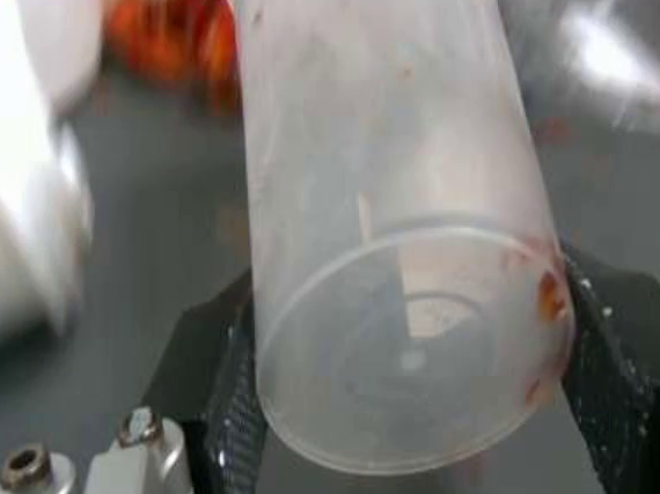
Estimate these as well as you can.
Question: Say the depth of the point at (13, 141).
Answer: Around 12.5 centimeters

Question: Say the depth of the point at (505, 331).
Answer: Around 9.3 centimeters

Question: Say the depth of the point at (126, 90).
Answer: Around 29.9 centimeters

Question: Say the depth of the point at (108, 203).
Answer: Around 22.6 centimeters

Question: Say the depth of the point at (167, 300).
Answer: Around 18.7 centimeters

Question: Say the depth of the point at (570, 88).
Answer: Around 29.7 centimeters

